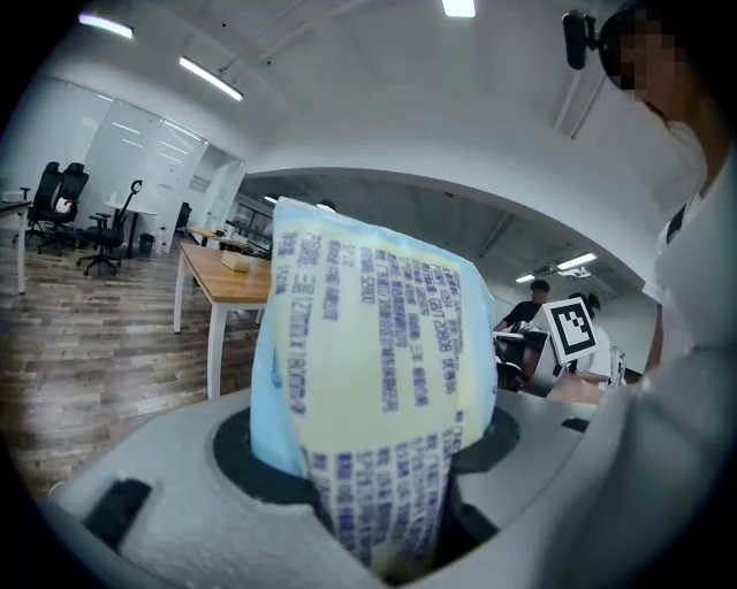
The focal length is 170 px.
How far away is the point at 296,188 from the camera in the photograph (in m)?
6.061

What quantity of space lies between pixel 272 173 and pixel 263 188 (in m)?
3.886

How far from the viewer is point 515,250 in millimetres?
4484

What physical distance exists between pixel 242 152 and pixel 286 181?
3.280 m

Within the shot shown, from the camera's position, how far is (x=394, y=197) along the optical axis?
4.988 m

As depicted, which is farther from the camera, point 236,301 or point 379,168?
point 379,168

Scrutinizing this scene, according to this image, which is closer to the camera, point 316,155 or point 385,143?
point 385,143

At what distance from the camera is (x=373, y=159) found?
5.724ft

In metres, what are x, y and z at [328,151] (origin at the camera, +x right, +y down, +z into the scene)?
(-0.579, -2.049, 2.041)

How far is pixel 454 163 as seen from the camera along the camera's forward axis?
138.7 centimetres

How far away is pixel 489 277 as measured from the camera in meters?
6.073

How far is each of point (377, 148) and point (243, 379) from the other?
2.678 metres

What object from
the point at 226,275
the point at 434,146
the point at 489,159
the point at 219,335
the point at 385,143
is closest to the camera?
the point at 219,335

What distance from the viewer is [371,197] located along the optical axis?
17.956ft

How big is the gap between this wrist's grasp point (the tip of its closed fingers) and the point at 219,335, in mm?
807

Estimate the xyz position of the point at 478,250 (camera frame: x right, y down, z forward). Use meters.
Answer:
(4.243, -1.719, 6.027)

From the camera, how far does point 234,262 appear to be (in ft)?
2.848

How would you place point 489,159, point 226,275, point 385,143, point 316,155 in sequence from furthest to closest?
1. point 316,155
2. point 385,143
3. point 489,159
4. point 226,275

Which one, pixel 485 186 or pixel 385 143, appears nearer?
pixel 485 186

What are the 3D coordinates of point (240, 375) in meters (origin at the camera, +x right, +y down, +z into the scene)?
(-0.961, 0.607, 1.051)

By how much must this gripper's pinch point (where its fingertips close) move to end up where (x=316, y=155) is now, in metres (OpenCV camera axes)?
(-0.801, -2.123, 2.023)

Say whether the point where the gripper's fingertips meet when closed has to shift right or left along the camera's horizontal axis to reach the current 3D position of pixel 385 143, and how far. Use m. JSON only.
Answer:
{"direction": "right", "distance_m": 0.182}

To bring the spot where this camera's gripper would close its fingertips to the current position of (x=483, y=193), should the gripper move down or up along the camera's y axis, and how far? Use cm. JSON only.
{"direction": "up", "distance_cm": 99.1}

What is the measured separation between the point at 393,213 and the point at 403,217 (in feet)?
1.398

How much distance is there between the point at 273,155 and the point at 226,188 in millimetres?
1472

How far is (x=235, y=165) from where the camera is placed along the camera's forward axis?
2875 millimetres

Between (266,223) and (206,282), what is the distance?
7793 mm
